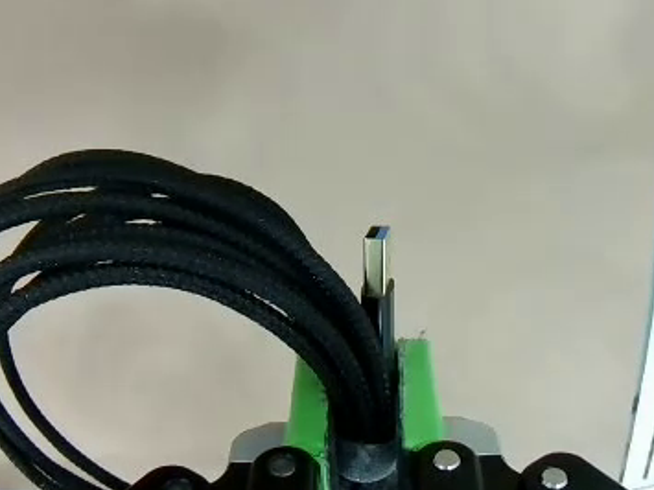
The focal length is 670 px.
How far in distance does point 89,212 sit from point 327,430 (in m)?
0.061

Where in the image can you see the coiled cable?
(94, 295)

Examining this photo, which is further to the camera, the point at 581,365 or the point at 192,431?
the point at 192,431

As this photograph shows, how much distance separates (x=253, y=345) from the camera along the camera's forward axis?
37.5 cm

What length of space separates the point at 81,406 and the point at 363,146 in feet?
0.809

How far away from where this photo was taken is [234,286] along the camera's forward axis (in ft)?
0.407

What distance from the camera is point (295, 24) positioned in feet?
0.946

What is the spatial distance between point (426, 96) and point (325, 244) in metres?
0.092

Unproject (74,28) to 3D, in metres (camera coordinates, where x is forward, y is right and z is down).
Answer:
(0.289, -0.120, -0.101)

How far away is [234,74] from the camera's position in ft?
0.984

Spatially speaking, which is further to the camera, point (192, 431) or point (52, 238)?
point (192, 431)

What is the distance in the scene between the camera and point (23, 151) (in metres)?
0.319

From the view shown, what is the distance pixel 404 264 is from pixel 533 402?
5.23 inches

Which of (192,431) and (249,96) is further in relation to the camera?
(192,431)

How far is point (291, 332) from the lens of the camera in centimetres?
12.9

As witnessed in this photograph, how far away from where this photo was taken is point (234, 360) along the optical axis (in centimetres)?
38.0

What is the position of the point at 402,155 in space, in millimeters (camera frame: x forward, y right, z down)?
(318, 36, -43)

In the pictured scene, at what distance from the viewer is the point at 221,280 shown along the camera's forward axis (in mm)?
123
